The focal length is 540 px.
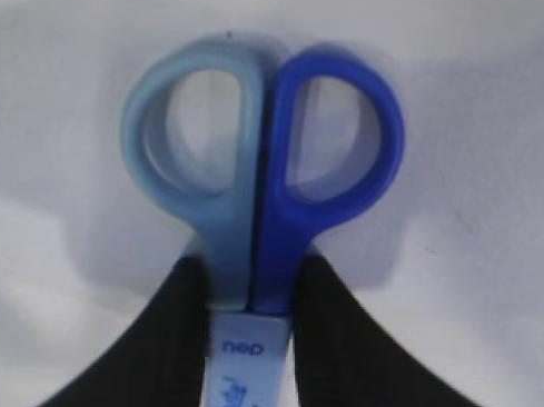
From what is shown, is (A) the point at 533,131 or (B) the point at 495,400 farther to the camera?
(B) the point at 495,400

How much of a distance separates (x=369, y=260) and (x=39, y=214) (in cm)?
7.0

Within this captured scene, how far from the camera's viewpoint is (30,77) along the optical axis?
0.331ft

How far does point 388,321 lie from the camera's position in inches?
4.94

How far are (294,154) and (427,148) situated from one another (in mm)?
26

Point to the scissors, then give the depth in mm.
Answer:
(256,174), 104 mm

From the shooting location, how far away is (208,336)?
117mm

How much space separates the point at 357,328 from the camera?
3.53 inches

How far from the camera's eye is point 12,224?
0.12 m

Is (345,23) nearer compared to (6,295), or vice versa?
(345,23)

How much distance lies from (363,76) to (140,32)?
0.04 m

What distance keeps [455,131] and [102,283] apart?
0.08m

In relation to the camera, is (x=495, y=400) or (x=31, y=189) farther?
(x=495, y=400)

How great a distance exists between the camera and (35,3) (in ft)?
0.31

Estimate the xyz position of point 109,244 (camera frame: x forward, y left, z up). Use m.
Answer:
(0.117, 0.035, -0.009)

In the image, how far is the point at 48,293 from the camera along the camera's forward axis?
122 mm

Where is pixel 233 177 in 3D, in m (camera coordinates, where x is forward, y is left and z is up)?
(0.108, 0.008, 0.005)

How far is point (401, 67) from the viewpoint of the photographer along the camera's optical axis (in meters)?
0.10
